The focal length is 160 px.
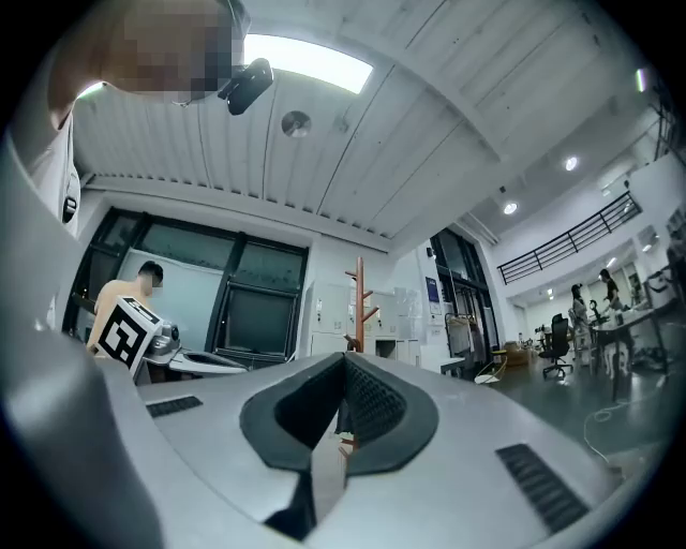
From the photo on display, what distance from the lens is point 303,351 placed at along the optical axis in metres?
1.277

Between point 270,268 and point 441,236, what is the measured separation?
4.478 meters

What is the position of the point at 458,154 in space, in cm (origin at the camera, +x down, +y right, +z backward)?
(-115.8, 111.3, -118.3)

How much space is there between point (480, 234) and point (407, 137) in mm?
5764

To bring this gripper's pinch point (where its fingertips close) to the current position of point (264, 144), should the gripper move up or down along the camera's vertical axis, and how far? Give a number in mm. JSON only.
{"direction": "up", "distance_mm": 1278}

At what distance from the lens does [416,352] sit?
1288mm

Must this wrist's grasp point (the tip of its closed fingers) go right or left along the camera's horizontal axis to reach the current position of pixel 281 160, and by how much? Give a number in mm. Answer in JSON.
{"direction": "left", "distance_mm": 635}

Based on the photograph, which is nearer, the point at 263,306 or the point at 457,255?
the point at 263,306

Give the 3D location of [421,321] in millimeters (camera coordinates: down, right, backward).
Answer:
(575, 914, -1775)

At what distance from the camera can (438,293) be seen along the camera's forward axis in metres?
2.697

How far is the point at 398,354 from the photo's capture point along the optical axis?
145.6cm

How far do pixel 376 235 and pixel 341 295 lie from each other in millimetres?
1370

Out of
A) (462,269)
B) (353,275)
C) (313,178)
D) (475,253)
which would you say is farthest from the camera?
(475,253)

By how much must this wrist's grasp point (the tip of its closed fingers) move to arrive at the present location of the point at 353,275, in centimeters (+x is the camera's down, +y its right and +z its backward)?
(-4.2, 4.9, -69.5)

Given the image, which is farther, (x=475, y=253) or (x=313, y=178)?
(x=475, y=253)

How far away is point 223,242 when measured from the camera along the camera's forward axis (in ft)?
6.108

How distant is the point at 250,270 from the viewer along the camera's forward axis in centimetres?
193.3

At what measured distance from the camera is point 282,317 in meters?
1.885

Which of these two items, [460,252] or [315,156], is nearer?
[315,156]

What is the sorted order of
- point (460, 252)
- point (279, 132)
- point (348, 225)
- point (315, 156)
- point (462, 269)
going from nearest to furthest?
1. point (279, 132)
2. point (315, 156)
3. point (348, 225)
4. point (462, 269)
5. point (460, 252)

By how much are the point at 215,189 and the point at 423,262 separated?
3.483m

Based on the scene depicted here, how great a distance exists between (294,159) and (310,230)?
0.883 metres

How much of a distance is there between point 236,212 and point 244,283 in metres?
0.889

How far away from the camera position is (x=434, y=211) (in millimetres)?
1784

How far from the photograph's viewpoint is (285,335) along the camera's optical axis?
1850mm

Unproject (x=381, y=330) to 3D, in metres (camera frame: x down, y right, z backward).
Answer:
(0.549, 0.343, -1.461)

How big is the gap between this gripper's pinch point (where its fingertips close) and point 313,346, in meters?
1.201
